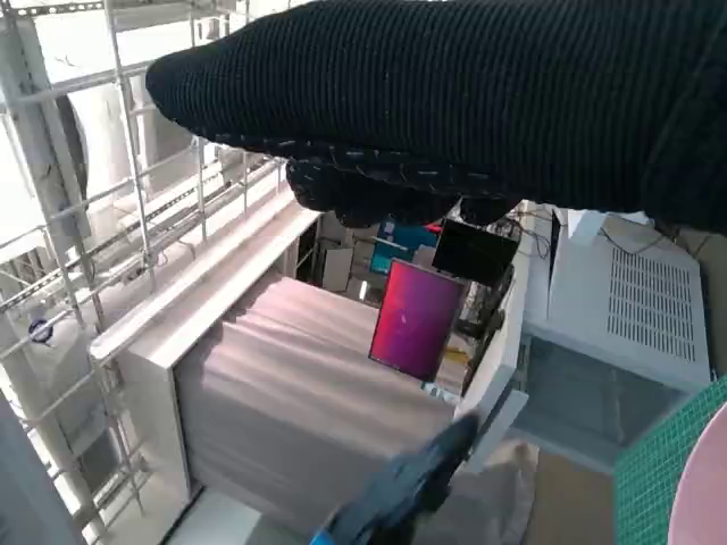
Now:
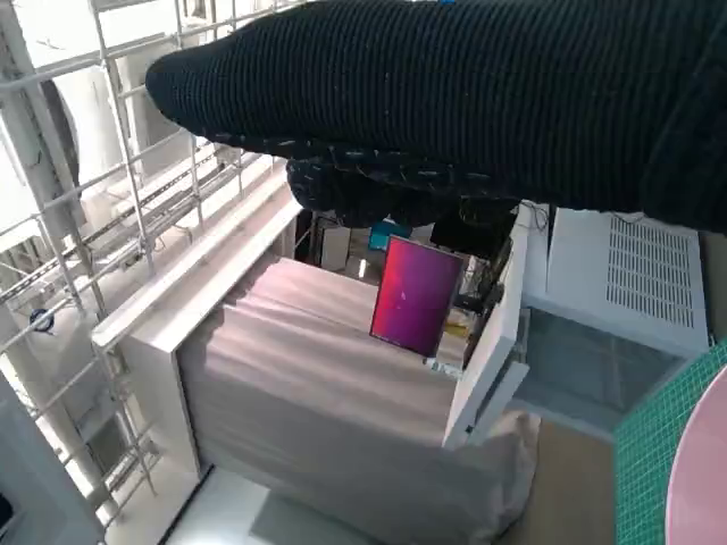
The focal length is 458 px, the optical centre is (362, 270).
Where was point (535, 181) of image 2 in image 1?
on the gripper
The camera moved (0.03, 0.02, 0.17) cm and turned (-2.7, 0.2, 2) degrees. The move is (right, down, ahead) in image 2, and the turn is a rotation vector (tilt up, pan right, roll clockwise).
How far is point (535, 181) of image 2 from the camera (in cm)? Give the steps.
Same point in image 1: it moves with the camera, so can't triangulate
Depth ~ 7.0 cm
